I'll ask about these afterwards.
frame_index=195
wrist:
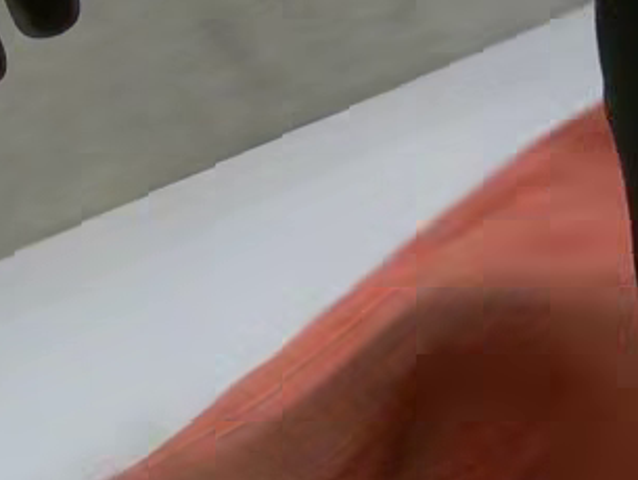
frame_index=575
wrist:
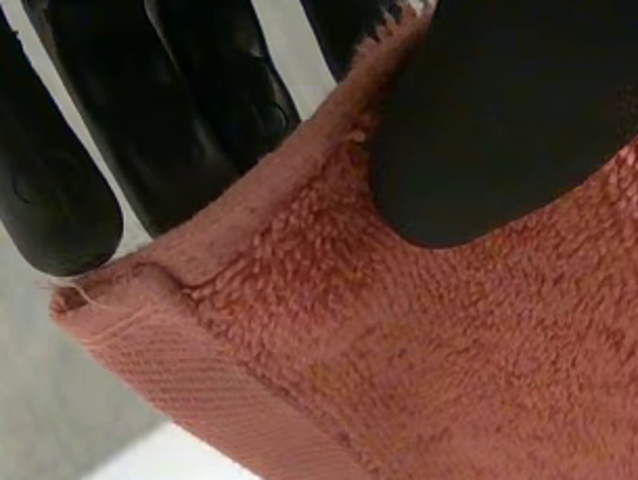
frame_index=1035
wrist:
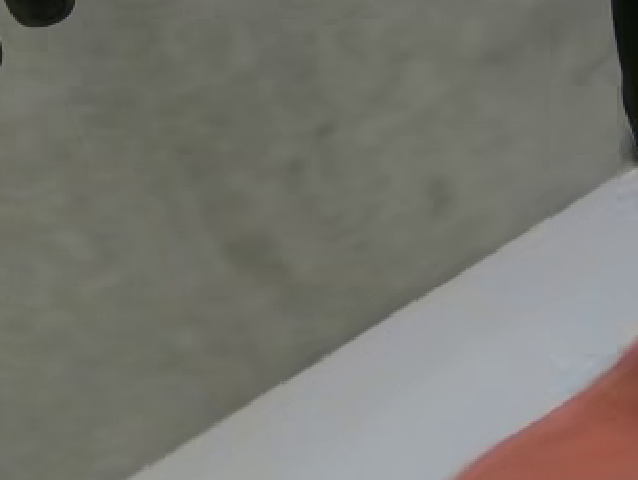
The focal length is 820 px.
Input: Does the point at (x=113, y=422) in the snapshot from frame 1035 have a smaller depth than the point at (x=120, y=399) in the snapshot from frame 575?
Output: yes
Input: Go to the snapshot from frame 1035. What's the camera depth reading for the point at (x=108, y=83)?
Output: ~63.2 centimeters
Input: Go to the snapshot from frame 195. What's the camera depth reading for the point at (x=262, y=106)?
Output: ~73.8 centimeters
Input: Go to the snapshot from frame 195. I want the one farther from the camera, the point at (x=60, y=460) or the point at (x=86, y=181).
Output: the point at (x=86, y=181)
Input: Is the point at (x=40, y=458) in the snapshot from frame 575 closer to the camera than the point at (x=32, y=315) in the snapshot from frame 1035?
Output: no
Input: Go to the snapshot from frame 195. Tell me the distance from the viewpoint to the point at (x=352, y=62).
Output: ~76.2 centimeters
